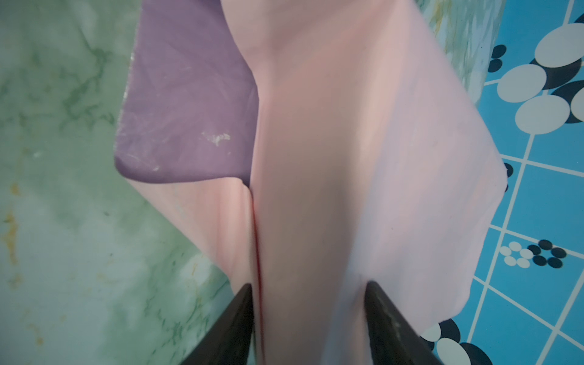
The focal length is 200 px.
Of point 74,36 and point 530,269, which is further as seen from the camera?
point 530,269

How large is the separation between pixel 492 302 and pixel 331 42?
0.484 m

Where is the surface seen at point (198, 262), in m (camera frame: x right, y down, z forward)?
(-0.064, 0.047, 0.117)

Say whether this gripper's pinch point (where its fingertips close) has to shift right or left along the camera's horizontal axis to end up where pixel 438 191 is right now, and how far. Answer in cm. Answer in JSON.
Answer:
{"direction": "right", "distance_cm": 7.3}

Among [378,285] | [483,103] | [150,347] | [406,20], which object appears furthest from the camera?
[483,103]

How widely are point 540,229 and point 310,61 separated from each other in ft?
1.446

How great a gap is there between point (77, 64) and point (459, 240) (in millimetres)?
228

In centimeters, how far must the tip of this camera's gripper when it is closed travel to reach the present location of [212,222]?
6.1

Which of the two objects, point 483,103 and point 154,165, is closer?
point 154,165

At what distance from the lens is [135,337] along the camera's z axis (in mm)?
106

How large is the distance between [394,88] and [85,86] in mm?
114

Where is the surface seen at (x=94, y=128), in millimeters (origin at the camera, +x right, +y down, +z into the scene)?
(-87, -18, 82)

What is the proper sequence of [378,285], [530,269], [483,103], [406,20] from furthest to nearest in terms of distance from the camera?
[483,103] > [530,269] > [378,285] > [406,20]

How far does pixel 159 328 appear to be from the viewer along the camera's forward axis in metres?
0.112

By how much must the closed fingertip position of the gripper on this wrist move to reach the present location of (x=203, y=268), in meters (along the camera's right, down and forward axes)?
(-0.062, 0.000, 0.025)

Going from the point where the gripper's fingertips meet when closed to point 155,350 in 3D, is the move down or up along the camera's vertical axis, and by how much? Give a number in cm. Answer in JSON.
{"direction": "down", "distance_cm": 4.0}

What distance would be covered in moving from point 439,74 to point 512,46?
0.420 m

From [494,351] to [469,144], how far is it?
43.4 centimetres

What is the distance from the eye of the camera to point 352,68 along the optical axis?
0.067m

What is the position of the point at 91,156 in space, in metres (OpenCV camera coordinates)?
(-0.089, -0.008, 0.083)

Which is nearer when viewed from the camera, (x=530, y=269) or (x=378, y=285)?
(x=378, y=285)

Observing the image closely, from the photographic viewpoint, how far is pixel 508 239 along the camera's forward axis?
1.106 feet

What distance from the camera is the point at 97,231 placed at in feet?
0.291

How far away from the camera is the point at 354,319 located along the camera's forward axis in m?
0.081

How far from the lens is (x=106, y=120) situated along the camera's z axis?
83mm

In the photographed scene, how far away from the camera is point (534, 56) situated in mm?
320

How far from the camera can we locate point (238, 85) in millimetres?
110
